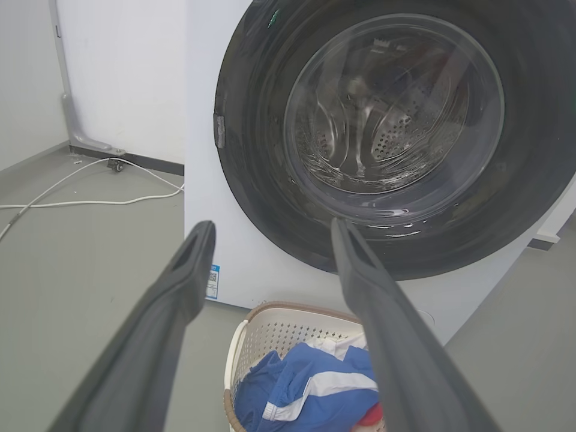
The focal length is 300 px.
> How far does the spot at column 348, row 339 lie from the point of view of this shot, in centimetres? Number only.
56.1
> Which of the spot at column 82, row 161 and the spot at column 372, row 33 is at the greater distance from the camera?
spot at column 82, row 161
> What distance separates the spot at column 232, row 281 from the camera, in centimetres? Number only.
63.2
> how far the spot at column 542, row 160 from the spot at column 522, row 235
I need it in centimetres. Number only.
16.4
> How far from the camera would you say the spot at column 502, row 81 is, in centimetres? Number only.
35.4
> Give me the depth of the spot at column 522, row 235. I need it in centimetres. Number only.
48.5
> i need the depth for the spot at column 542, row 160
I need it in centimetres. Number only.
37.5
